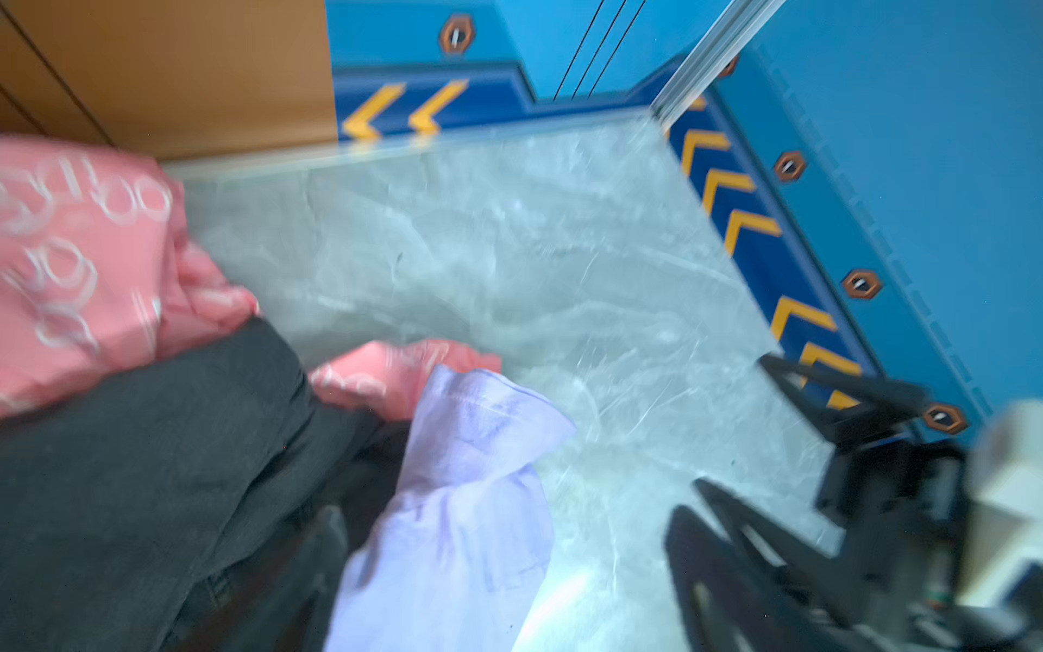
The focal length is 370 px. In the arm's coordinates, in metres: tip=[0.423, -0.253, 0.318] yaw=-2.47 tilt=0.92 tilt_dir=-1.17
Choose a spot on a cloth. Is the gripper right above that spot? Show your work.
Cloth: at (154, 476)
Where the gripper would land: (423, 505)
Gap right in the picture ≈ -0.153 m
Gap up in the picture ≈ 0.017 m
Picture right, in the arm's axes = (cos(yaw), sin(yaw)) = (cos(-2.47), sin(-2.47)) = (-0.783, -0.622)
Picture up, in the arm's axes = (-sin(yaw), cos(yaw)) = (0.622, -0.783)
Move = gap right × picture right + gap up × picture up = -0.153 × (-0.783, -0.622) + 0.017 × (0.622, -0.783) = (0.130, 0.082) m
New position = tip + move = (0.423, -0.253) + (0.130, 0.082) = (0.553, -0.171) m
Length of the move = √(0.130² + 0.082²) = 0.154 m
Lined up (within 0.02 m)? 0.154 ≥ 0.02, so no
